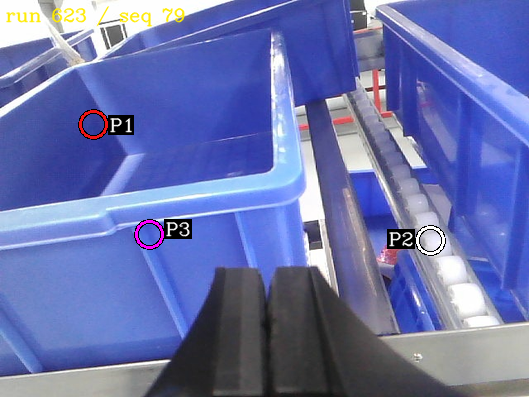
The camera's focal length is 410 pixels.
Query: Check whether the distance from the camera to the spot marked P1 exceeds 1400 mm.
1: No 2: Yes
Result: 1
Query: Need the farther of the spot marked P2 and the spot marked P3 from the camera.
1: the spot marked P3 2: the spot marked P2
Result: 2
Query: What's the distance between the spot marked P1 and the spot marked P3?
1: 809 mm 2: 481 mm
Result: 2
